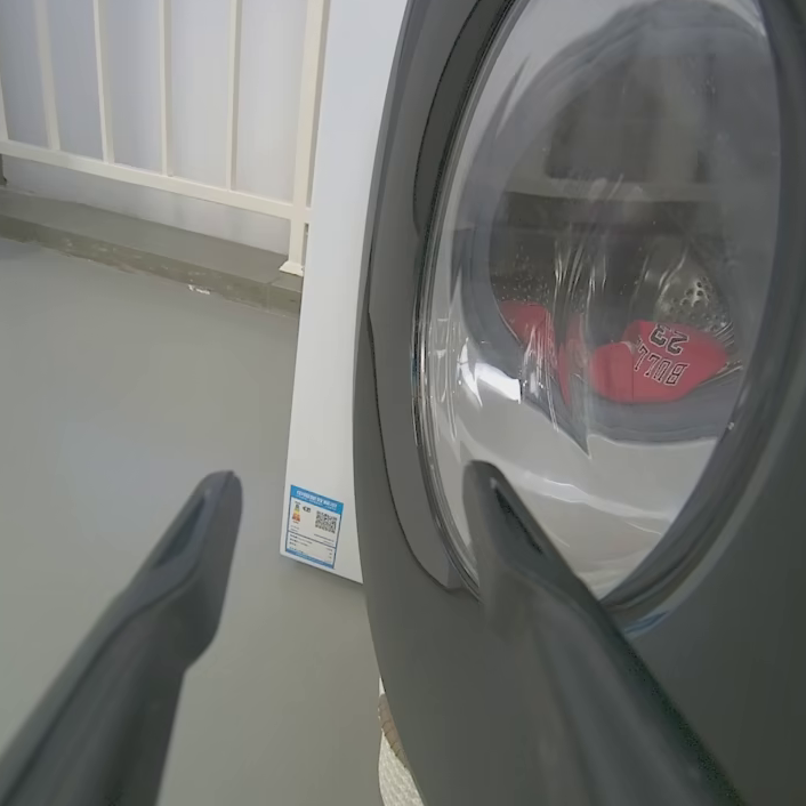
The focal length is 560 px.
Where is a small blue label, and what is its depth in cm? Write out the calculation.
Location: (315, 528)
Edges: (284, 524), (341, 531)
Apparent size = sqrt((341 - 284)^2 + (531 - 524)^2) = 57 px
Physical size: about 6.7 cm
Depth = focal length * physical size / apparent size = 560 * 6.7 / 57 = 65.8 cm
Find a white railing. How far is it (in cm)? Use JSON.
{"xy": [166, 112], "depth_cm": 117.8}
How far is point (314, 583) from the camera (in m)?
0.662
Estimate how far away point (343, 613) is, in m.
0.633
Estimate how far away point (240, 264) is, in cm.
129.2
